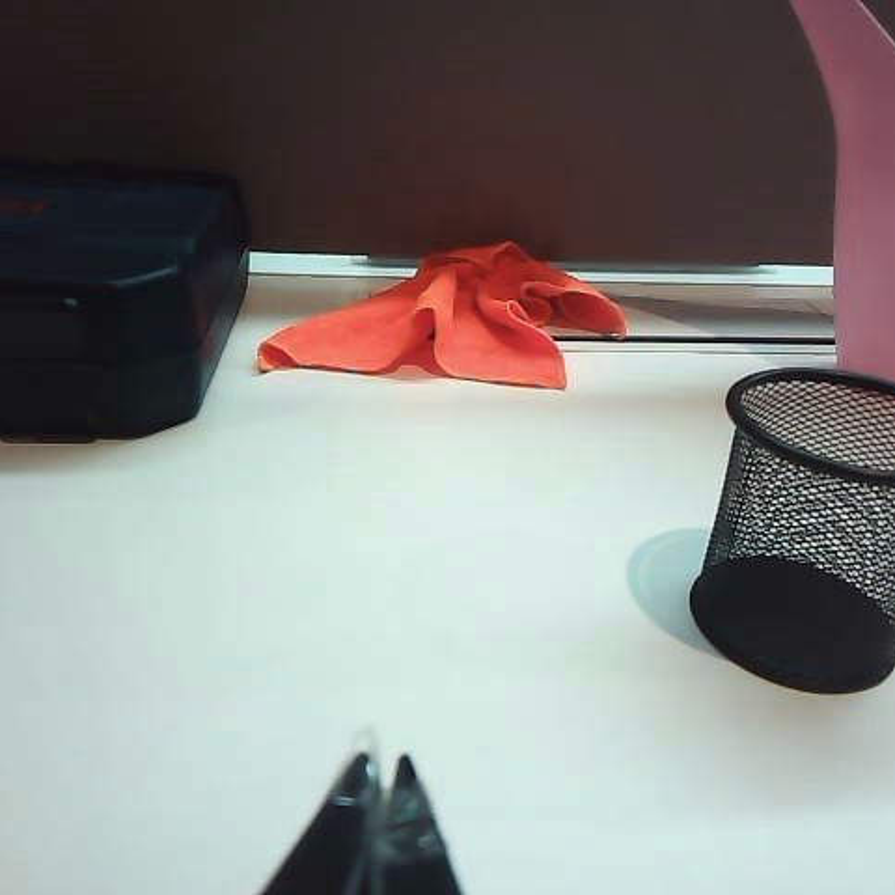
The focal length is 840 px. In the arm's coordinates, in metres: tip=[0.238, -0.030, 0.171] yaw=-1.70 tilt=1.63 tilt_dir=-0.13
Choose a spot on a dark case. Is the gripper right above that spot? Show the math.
Dark case: pixel (38, 301)
Going straight down, the gripper lands: below the image
Error right in the image ≈ -0.200 m
Error up in the image ≈ 0.339 m
Image right, in the arm's axes = (cos(yaw), sin(yaw)) = (cos(-1.70), sin(-1.70)) = (-0.129, -0.992)
Image up, in the arm's axes = (-sin(yaw), cos(yaw)) = (0.992, -0.129)
Move = error right × image right + error up × image up = -0.200 × (-0.129, -0.992) + 0.339 × (0.992, -0.129) = (0.362, 0.155) m
New position = tip + move = (0.238, -0.030) + (0.362, 0.155) = (0.600, 0.125) m
Length of the move = √(0.362² + 0.155²) = 0.394 m
Lined up (within 0.02 m)? 0.394 ≥ 0.02, so no
